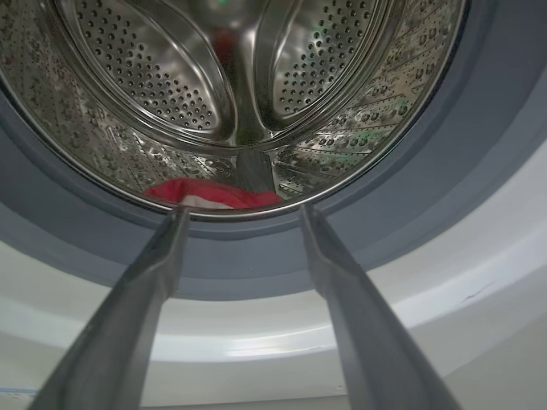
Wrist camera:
Input: Estimate depth: the spot at (239, 56). (Unit: meters) Just the number.
Output: 0.450
Input: Between the spot at (326, 261) and the drum located at (143, 85), how far is it? (Unit: meters) Just the number.
Output: 0.515
Input: The spot at (16, 216) is less than 0.3 m from camera, true? (Y/N)
Output: Y
Input: Measure how far the spot at (473, 120) and the spot at (276, 220) are from each other. (Unit: meters) Just the number.
Output: 0.168
Input: Which lies at the greater depth: the spot at (326, 261) or the drum located at (143, 85)?
Output: drum located at (143, 85)
Input: From where this photo was taken, how far away is the spot at (236, 340)? (Unit: meters) Just the number.
Output: 0.273
